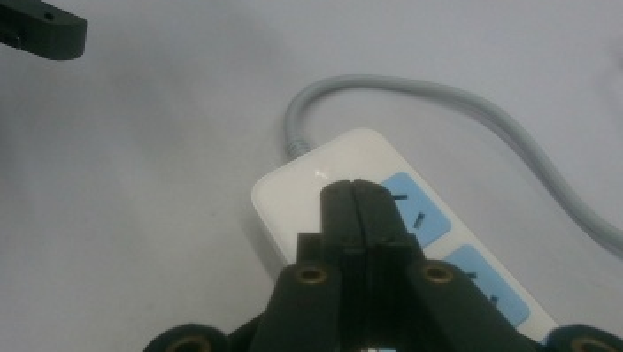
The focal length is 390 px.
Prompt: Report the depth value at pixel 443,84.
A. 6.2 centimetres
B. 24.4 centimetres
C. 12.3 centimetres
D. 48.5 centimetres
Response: B

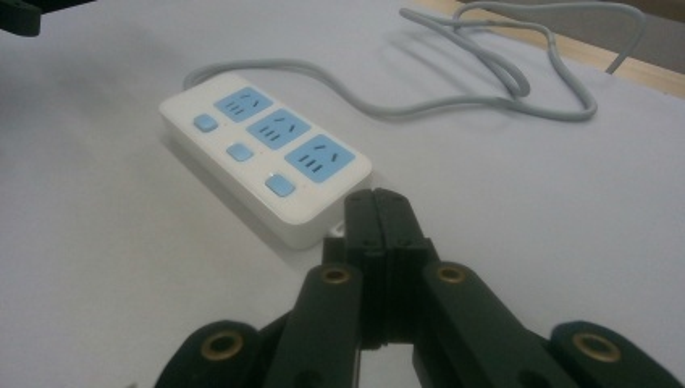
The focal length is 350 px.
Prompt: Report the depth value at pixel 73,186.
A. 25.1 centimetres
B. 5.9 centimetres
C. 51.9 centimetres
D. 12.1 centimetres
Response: A

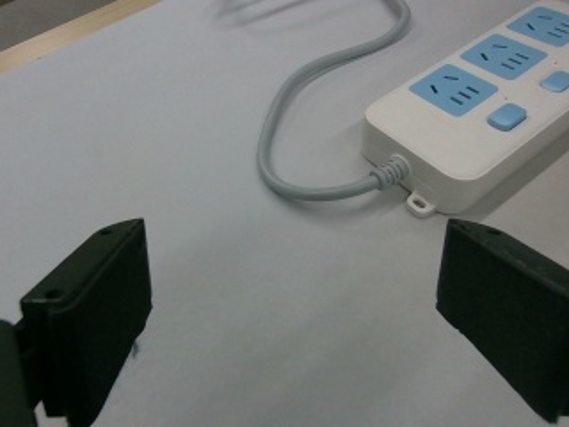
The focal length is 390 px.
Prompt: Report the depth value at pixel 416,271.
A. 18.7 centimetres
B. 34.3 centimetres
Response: A

